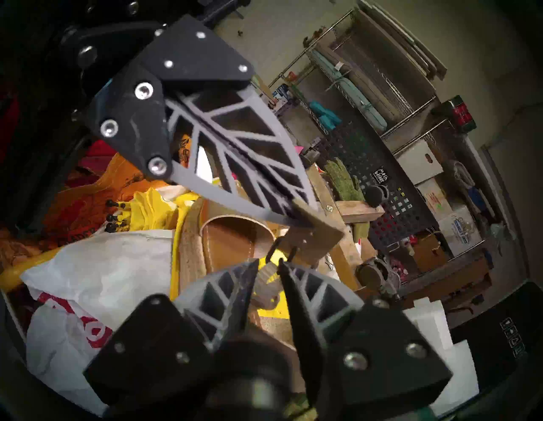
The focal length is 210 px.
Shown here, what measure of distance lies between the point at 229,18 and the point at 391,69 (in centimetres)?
254.1

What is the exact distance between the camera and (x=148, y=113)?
0.061 meters

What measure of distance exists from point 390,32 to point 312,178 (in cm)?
214.6

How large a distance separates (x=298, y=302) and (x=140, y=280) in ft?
0.561

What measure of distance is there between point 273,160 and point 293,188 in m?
0.014

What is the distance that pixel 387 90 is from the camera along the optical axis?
1849mm

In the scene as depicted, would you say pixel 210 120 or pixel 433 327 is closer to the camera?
pixel 210 120

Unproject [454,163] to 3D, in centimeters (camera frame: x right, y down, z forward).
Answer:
(172.2, -38.5, 164.2)

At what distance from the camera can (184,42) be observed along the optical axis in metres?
0.061

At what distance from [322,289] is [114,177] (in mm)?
239

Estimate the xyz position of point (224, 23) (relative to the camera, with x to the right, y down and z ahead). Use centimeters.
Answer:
(-68.2, -283.0, 279.4)

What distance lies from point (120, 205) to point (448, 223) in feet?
7.836

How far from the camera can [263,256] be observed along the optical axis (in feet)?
0.868

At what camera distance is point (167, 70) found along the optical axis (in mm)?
61

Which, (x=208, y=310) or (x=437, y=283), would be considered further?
(x=437, y=283)

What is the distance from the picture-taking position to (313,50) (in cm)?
209.1

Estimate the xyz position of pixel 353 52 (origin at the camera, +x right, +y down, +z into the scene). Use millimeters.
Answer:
(920, -1654, 2007)

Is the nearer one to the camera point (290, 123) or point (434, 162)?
point (434, 162)

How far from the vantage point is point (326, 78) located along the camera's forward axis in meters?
2.176

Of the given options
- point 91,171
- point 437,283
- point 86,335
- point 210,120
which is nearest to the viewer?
point 210,120

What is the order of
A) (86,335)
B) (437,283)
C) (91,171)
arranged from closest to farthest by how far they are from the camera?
(86,335) → (91,171) → (437,283)

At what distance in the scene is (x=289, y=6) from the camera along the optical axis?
7.789 feet

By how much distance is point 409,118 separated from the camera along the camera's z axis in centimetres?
180.2
